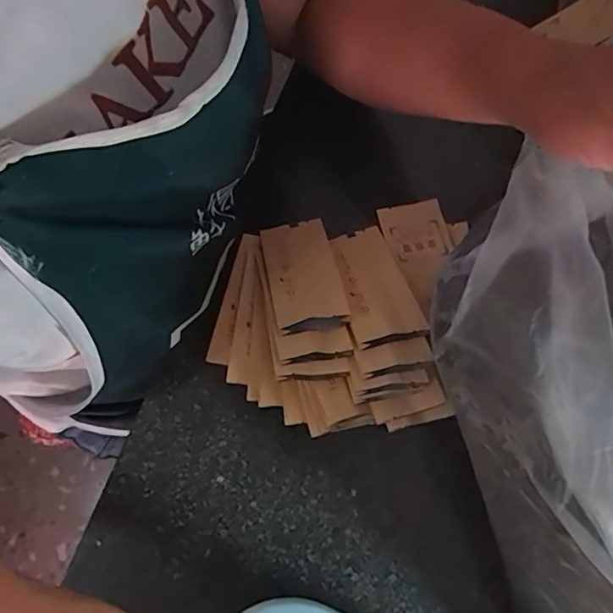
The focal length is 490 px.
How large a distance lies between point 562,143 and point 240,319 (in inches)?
9.89

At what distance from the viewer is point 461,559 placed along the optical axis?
1.162ft

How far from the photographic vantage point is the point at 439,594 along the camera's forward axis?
0.346 m

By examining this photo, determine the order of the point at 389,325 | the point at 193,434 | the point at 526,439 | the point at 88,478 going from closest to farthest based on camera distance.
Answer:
the point at 526,439
the point at 389,325
the point at 193,434
the point at 88,478

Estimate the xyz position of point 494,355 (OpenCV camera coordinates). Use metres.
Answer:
(0.098, 0.026, 0.259)

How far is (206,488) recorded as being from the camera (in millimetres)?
367

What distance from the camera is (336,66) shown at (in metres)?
0.357

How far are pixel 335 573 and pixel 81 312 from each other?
0.828ft

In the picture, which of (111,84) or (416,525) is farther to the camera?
(416,525)

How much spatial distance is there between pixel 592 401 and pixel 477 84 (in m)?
0.170

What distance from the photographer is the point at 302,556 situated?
35.5 centimetres

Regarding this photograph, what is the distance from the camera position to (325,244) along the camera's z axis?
15.31 inches

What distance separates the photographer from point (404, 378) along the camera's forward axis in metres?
0.336

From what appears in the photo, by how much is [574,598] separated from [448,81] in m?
0.280

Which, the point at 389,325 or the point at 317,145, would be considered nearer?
the point at 389,325

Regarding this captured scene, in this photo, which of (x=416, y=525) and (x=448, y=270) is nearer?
(x=448, y=270)

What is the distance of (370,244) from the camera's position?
1.307 feet

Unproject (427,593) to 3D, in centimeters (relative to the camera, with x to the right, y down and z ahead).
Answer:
(8.5, 20.1, 34.6)

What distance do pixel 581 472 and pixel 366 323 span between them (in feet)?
0.521

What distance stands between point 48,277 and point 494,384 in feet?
0.743

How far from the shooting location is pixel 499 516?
279 millimetres

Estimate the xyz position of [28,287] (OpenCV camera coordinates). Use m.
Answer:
(-0.125, -0.009, 0.223)

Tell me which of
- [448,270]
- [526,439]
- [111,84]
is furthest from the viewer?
[448,270]
